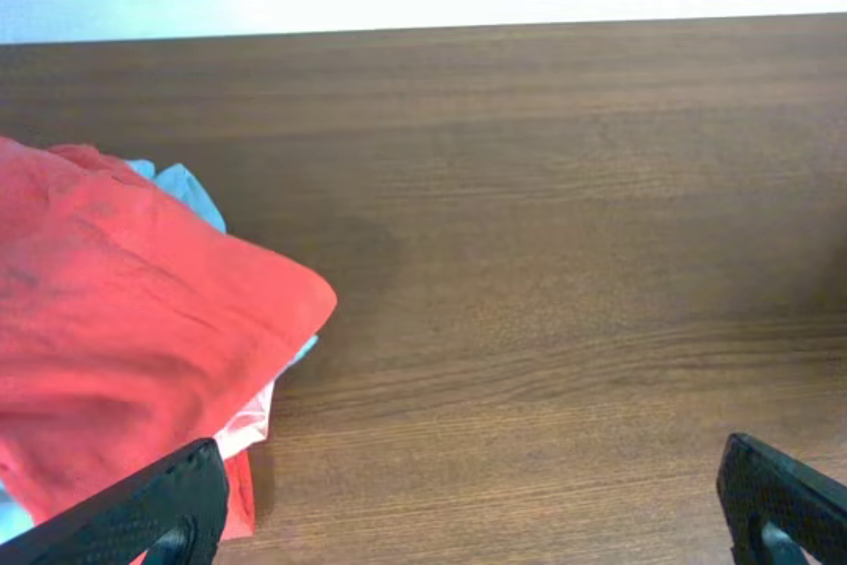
What is the separation between the fingertips and the garment near (104, 266)?
A. 26 centimetres
B. 38 centimetres
C. 18 centimetres
A.

